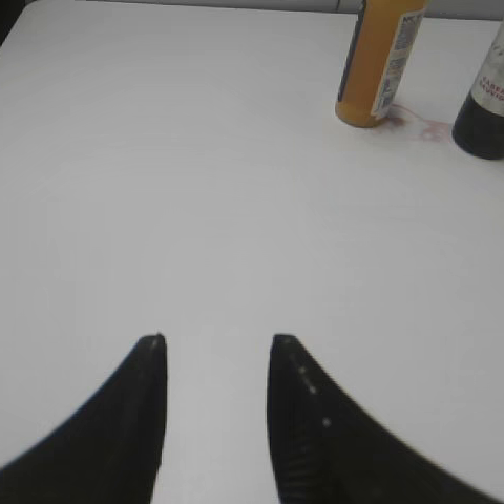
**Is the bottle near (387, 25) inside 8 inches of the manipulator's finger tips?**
no

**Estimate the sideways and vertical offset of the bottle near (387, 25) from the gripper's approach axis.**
right: 5.6 inches, up: 3.4 inches

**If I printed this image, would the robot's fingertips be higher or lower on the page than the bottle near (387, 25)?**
lower

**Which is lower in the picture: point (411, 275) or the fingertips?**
the fingertips

